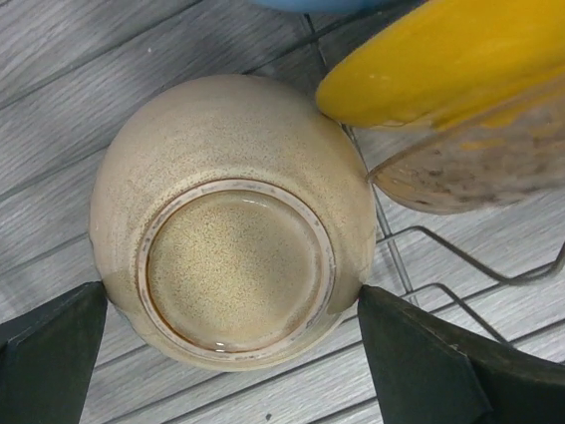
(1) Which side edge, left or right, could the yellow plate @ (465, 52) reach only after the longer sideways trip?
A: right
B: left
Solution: B
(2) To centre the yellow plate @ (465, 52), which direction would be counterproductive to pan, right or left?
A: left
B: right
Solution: A
